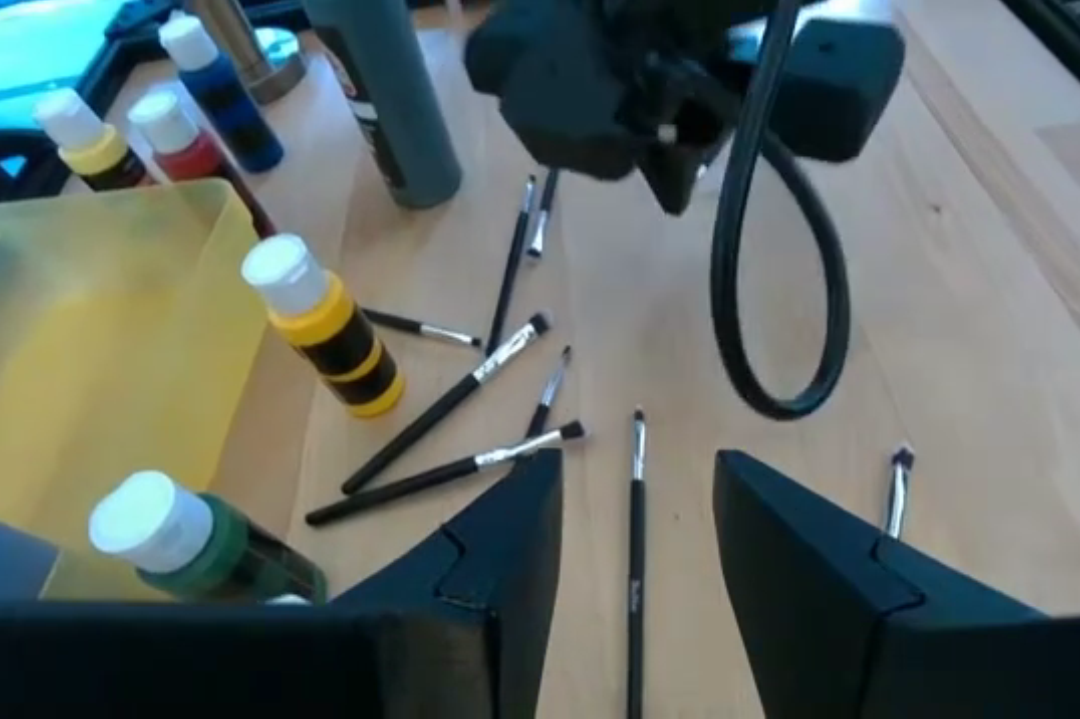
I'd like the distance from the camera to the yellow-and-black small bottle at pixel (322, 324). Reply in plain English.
The yellow-and-black small bottle at pixel (322, 324) is at a depth of 27.4 centimetres.
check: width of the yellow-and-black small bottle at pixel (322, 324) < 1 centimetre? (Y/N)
N
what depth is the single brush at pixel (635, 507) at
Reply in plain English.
The distance between the lens and the single brush at pixel (635, 507) is 27.6 centimetres.
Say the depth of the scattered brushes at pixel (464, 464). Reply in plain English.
Along the camera's viewing axis, the scattered brushes at pixel (464, 464) is 29.5 centimetres out.
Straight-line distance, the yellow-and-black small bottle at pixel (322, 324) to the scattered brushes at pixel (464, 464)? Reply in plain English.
The vector from the yellow-and-black small bottle at pixel (322, 324) to the scattered brushes at pixel (464, 464) has a length of 8.7 centimetres.
